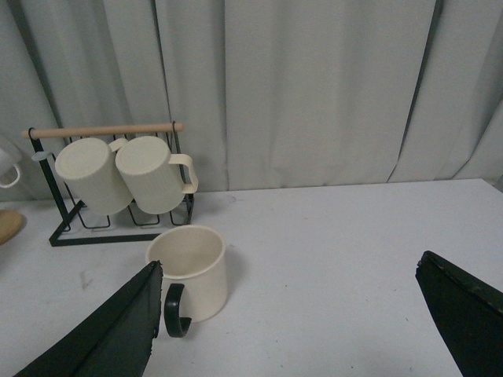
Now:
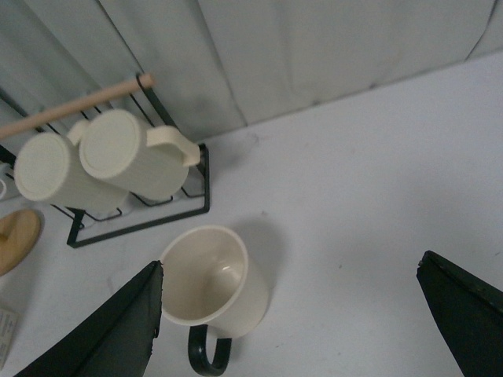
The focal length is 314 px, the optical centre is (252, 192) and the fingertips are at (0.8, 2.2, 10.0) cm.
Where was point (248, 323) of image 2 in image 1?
[208, 308]
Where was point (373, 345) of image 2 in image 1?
[304, 337]
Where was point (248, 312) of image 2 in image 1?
[214, 294]
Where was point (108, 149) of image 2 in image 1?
[140, 157]
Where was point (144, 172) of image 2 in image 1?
[155, 182]
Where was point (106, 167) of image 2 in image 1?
[133, 168]
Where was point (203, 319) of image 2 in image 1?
[184, 277]
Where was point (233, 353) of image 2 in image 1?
[190, 332]
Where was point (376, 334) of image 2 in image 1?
[307, 330]
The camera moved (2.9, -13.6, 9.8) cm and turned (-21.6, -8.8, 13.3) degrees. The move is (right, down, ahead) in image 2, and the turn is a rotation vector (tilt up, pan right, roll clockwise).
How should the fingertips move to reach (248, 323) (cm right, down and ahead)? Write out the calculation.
Match in image 1: (208, 308)
Lens distortion: small
Corrected for the turn = (208, 308) rotated by (21.6, 8.8, -13.3) degrees = (271, 186)
Shift in y = 186 - 323 = -137 px
Pixels from centre = 186 - 192 = -6 px
Depth = (focal length · move down - pixels from centre · move ahead) / shift = (314 · (-13.6) - (-6) · 9.8) / (-137) = (-4270.4 - (-58.8)) / (-137) = -4211.6 / (-137) = 30.7 cm
Right of the camera ≈ -0.3 cm
Down from the camera ≈ 13.0 cm
From the fingertips = (right, down, depth) - fingertips = (-0.3, 13.0, 30.7) - (0.8, 2.2, 10.0) = (-1.1, 10.8, 20.7) cm
Would the fingertips close on that exact spot? no
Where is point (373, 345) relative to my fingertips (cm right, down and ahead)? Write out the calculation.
Match in image 1: (304, 337)
Lens distortion: small
Corrected for the turn = (304, 337) rotated by (21.6, 8.8, -13.3) degrees = (366, 193)
Shift in y = 193 - 345 = -152 px
Pixels from centre = 193 - 192 = 1 px
Depth = (focal length · move down - pixels from centre · move ahead) / shift = (314 · (-13.6) - 1 · 9.8) / (-152) = (-4270.4 - 9.8) / (-152) = -4280.2 / (-152) = 28.2 cm
Right of the camera ≈ 11.1 cm
Down from the camera ≈ 13.9 cm
From the fingertips = (right, down, depth) - fingertips = (11.1, 13.9, 28.2) - (0.8, 2.2, 10.0) = (10.3, 11.7, 18.2) cm
Would the fingertips close on that exact spot? no
